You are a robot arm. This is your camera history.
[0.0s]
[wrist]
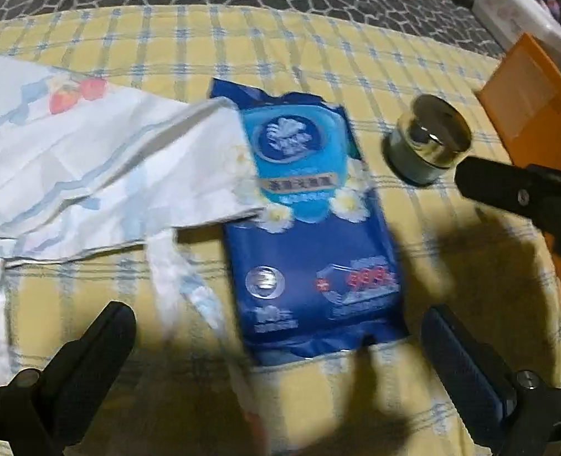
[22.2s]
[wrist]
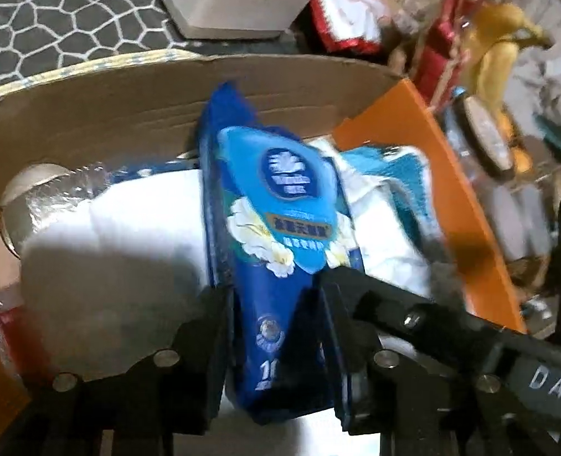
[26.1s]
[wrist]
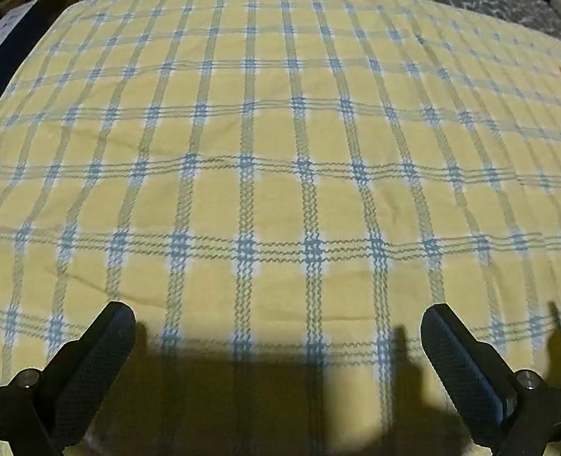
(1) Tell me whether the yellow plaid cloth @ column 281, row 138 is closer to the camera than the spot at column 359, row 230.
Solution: no
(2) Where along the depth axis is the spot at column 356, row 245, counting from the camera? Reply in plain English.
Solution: In this image, the depth of the spot at column 356, row 245 is roughly 151 millimetres.
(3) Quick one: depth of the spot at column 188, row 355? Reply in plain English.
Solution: The z-distance from the camera to the spot at column 188, row 355 is 126 millimetres.
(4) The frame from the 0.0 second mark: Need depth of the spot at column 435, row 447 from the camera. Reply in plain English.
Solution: Looking through the camera, the spot at column 435, row 447 is about 135 millimetres away.
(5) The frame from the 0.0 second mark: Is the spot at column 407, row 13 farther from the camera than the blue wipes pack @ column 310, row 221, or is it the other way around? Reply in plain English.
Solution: Given the spot at column 407, row 13 and the blue wipes pack @ column 310, row 221, the farther one from the lens is the spot at column 407, row 13.
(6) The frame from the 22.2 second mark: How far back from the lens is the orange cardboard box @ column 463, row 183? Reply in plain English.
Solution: The distance from the camera to the orange cardboard box @ column 463, row 183 is 219 millimetres.
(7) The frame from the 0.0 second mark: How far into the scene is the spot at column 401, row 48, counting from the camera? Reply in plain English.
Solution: In camera coordinates, the spot at column 401, row 48 has a depth of 289 millimetres.
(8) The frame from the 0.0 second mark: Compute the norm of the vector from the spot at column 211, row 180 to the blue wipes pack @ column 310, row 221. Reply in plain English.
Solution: The straight-line distance between the spot at column 211, row 180 and the blue wipes pack @ column 310, row 221 is 48 millimetres.
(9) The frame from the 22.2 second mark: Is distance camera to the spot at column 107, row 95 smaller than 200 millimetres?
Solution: yes
